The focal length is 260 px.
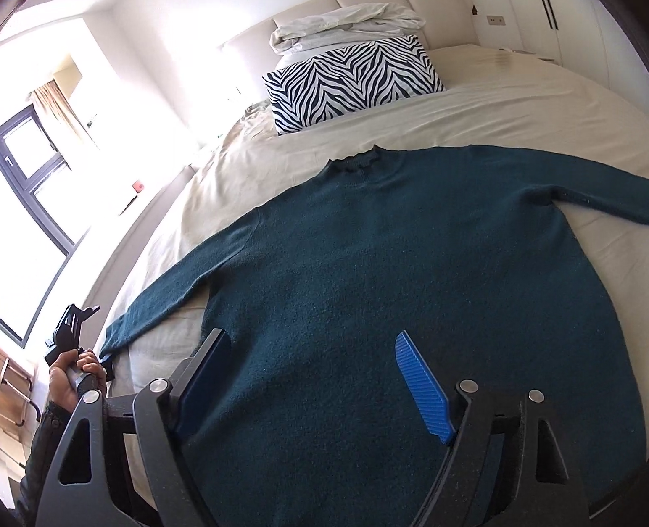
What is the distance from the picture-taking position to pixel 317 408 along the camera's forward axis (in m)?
0.189

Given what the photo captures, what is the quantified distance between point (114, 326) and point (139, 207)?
1.400 meters

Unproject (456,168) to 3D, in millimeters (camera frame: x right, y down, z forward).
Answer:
(189, -135, 319)

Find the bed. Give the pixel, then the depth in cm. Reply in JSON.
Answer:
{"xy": [509, 106], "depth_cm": 38.6}

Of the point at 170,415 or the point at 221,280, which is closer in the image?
the point at 170,415

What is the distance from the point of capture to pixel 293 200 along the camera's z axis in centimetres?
42.6

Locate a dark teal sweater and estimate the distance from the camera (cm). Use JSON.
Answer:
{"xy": [404, 287], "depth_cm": 23.6}

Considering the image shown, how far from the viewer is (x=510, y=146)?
309 mm

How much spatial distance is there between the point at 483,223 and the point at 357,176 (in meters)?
0.219

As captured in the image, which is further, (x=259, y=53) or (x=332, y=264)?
(x=259, y=53)

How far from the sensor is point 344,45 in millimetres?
675

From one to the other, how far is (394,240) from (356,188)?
0.136 meters

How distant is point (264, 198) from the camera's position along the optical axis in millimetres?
489

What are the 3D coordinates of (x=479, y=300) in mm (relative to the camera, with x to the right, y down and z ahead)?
(134, 32, 194)

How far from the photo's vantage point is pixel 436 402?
70mm

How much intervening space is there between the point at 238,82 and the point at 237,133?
0.749 m

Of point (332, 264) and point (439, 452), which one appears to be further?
point (332, 264)

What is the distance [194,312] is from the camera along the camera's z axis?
34.0 cm

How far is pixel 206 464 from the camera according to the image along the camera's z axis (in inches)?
6.93
